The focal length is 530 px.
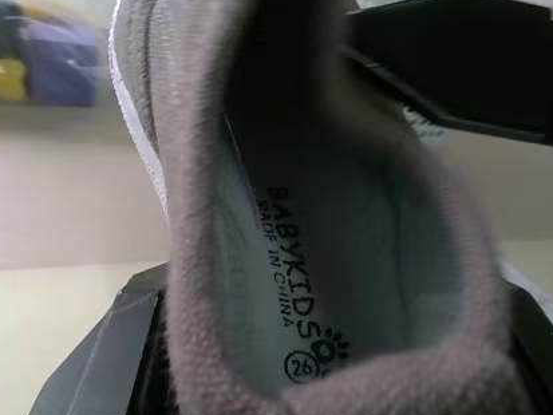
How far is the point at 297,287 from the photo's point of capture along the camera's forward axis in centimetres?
10.9

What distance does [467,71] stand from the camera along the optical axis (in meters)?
0.12

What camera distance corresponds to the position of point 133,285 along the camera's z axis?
0.319 feet

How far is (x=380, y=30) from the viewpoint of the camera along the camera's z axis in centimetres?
10.6

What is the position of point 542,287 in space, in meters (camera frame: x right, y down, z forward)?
(0.153, 0.046, 0.301)

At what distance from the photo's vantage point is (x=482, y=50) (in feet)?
0.38

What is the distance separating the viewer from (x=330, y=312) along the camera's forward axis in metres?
0.10

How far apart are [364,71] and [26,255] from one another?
0.763 ft

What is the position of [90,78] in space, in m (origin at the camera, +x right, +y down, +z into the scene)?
(-0.145, -0.101, 0.418)

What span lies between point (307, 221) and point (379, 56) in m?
0.04

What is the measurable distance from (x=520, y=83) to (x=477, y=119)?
0.50 inches

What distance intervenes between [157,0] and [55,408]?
8.9 centimetres

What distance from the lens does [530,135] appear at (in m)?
0.12

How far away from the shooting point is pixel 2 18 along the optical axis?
37.5 cm

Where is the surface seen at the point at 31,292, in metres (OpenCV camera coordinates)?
(-0.121, 0.042, 0.255)

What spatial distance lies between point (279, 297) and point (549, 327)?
0.05 meters

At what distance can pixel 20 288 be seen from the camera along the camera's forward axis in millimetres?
255
